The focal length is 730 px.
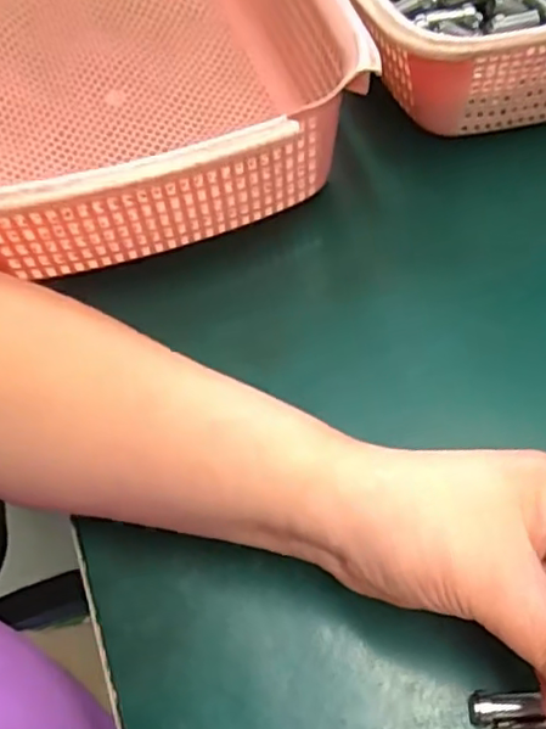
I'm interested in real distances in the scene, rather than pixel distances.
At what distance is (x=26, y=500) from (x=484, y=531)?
0.574ft

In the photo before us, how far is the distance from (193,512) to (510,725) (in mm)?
132

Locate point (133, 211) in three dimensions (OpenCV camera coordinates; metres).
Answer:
(-0.056, -0.062, 0.333)

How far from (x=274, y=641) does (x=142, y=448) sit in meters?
0.09

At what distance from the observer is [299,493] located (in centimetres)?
23.3

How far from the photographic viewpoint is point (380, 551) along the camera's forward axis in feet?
0.72

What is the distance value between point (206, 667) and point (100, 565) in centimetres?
6.1

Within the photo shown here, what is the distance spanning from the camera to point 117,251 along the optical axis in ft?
1.16

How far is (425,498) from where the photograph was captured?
220mm

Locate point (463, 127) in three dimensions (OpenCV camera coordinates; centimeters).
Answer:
(10.1, -12.2, 38.7)

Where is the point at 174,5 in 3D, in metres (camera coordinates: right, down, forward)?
(-0.056, -0.218, 0.498)

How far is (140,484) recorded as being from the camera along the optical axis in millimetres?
264

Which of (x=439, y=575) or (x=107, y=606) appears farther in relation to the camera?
(x=107, y=606)

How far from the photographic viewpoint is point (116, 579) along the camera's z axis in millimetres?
291

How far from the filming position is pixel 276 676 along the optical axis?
10.14 inches

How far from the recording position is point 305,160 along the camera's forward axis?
1.150ft

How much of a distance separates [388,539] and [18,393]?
139 millimetres

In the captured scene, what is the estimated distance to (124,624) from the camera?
0.28 meters

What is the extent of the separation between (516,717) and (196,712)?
112 millimetres
